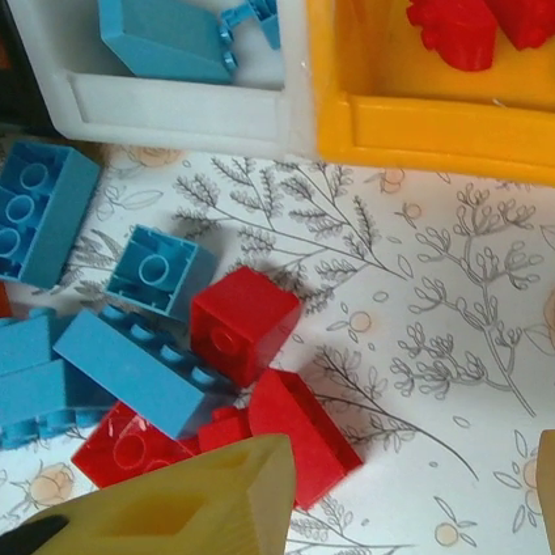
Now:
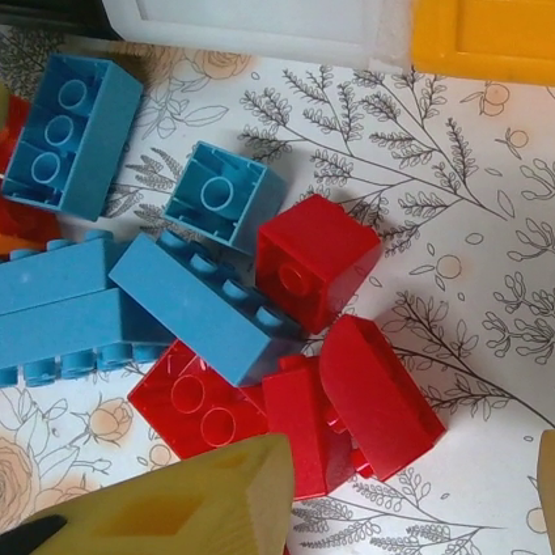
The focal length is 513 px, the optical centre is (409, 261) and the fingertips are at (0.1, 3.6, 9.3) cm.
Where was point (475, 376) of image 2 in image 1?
[386, 414]
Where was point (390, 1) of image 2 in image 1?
[297, 110]
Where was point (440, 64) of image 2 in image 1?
[342, 157]
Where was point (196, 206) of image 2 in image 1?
[135, 281]
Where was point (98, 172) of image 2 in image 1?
[56, 247]
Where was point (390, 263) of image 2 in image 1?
[310, 321]
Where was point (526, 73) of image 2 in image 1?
[412, 163]
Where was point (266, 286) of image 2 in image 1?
[200, 348]
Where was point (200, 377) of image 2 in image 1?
[141, 435]
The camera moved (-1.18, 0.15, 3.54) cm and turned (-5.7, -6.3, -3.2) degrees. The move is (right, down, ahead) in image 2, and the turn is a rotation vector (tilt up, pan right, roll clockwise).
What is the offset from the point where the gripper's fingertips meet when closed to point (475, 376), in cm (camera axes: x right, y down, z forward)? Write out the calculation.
Same point in image 1: (386, 414)
Lens distortion: small
Without the rotation = (386, 414) rotated by (5.7, 6.3, 3.2) degrees = (435, 360)
Disparity in x = 435 - 475 = -40 px
Pixels from centre = 435 - 409 = 26 px
Depth = (focal length × move right - pixels from centre × move ahead) / disparity = (513 × (-1.18) - 26 × 3.54) / (-40) = (-605.34 - 92.04) / (-40) = -697.38 / (-40) = 17.4 cm
Right of the camera = (x - centre x) × depth / focal length = (475 - 409) × 17.4 / 513 = 2.2 cm
Down from the camera = (y - centre y) × depth / focal length = (376 - 261) × 17.4 / 513 = 3.9 cm
Offset = (right, down, depth) - fingertips = (2.2, 3.9, 17.4) - (0.1, 3.6, 9.3) = (2.1, 0.3, 8.1) cm
Is that point where the fingertips would close? no
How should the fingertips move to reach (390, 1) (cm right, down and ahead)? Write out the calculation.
Same point in image 1: (297, 110)
Lens distortion: small
Without the rotation = (297, 110) rotated by (5.7, 6.3, 3.2) degrees = (362, 51)
Disparity in y = 51 - 1 = 50 px
Pixels from centre = 51 - 261 = -210 px
Depth = (focal length × move down - pixels from centre × move ahead) / disparity = (513 × 0.15 - (-210) × 3.54) / 50 = (76.95 - (-743.4)) / 50 = 820.35 / 50 = 16.4 cm
Right of the camera = (x - centre x) × depth / focal length = (390 - 409) × 16.4 / 513 = -0.6 cm
Down from the camera = (y - centre y) × depth / focal length = (1 - 261) × 16.4 / 513 = -8.3 cm
Offset = (right, down, depth) - fingertips = (-0.6, -8.3, 16.4) - (0.1, 3.6, 9.3) = (-0.7, -11.9, 7.1) cm
Is that point where the fingertips would close? no
